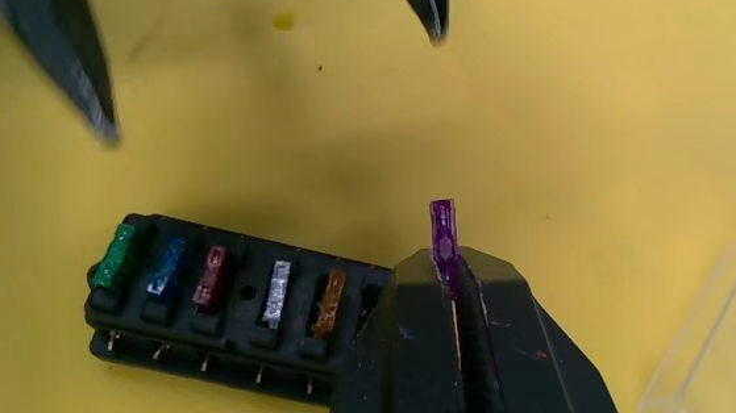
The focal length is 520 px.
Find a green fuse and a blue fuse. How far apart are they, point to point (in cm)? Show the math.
Green fuse: at (111, 275), depth: about 14.0 cm
Blue fuse: at (163, 283), depth: about 14.1 cm
Difference in the image plane: about 1.5 cm
Depth difference = 14.1 - 14.0 = 0.1 cm
Total distance = sqrt(difference in the image plane^2 + depth difference^2) = sqrt(1.5^2 + 0.1^2) = 1.5 cm
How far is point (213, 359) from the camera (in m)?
0.156
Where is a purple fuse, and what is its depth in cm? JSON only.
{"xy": [444, 229], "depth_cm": 9.5}
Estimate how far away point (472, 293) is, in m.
0.077
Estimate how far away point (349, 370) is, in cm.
6.6
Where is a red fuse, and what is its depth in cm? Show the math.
Position in the image: (207, 296)
Opposite edges: (202, 310), (224, 248)
Apparent size = sqrt((224 - 202)^2 + (310 - 248)^2) = 66 px
Real size: about 1.8 cm
Distance from the camera = focal length * real size / apparent size = 520 * 1.8 / 66 = 14.2 cm
